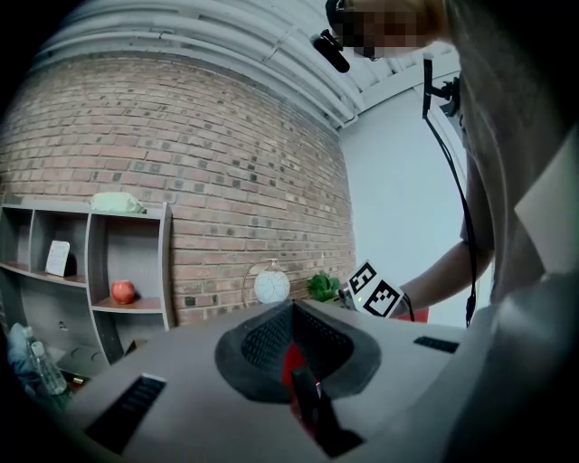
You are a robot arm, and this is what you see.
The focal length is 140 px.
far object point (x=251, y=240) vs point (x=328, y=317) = point (x=251, y=240)
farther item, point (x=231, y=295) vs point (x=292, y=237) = point (x=292, y=237)
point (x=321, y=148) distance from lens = 1.15 m
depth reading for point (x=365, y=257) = 1.20 m
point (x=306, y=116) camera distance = 1.10 m
